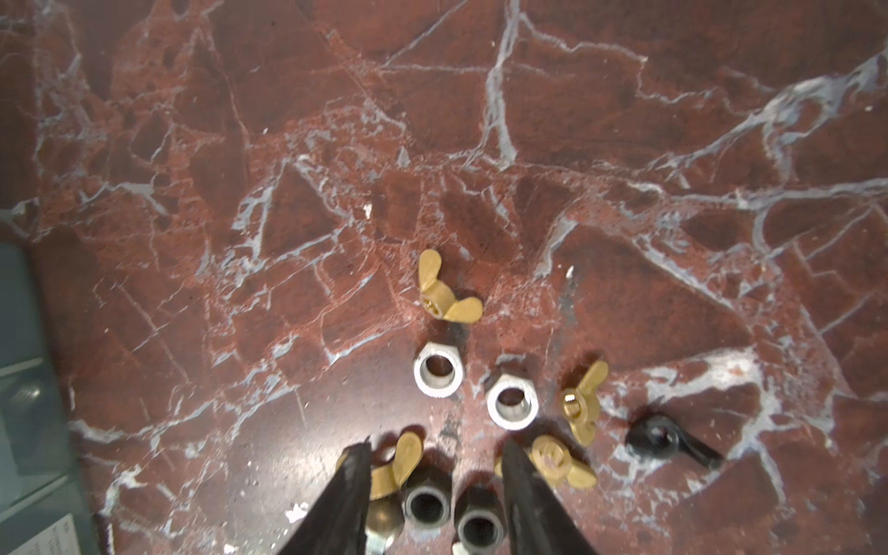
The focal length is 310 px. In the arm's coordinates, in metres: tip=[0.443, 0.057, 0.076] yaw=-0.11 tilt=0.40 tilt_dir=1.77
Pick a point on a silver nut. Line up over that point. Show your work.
Silver nut: at (439, 382)
Where the gripper would land: (444, 379)
Error right in the image ≈ -0.003 m
Error up in the image ≈ -0.002 m
Image right, in the arm's axes = (cos(yaw), sin(yaw)) = (cos(-0.11), sin(-0.11)) = (0.994, -0.110)
Image up, in the arm's axes = (-sin(yaw), cos(yaw)) = (0.110, 0.994)
Move = error right × image right + error up × image up = -0.003 × (0.994, -0.110) + (-0.002) × (0.110, 0.994) = (-0.003, -0.002) m
New position = tip + move = (0.443, 0.057) + (-0.003, -0.002) = (0.440, 0.055) m
Distance to move = √((-0.003)² + (-0.002)²) = 0.004 m
Lined up before the move (within 0.02 m)? 0.004 < 0.02, so yes
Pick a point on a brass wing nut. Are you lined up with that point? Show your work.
Brass wing nut: at (439, 301)
Where the gripper would land: (444, 379)
Error right in the image ≈ -0.002 m
Error up in the image ≈ 0.037 m
Image right, in the arm's axes = (cos(yaw), sin(yaw)) = (cos(-0.11), sin(-0.11)) = (0.994, -0.110)
Image up, in the arm's axes = (-sin(yaw), cos(yaw)) = (0.110, 0.994)
Move = error right × image right + error up × image up = -0.002 × (0.994, -0.110) + 0.037 × (0.110, 0.994) = (0.002, 0.037) m
New position = tip + move = (0.443, 0.057) + (0.002, 0.037) = (0.445, 0.094) m
Distance to move = √(0.002² + 0.037²) = 0.037 m
Lined up (within 0.02 m)? 0.037 ≥ 0.02, so no
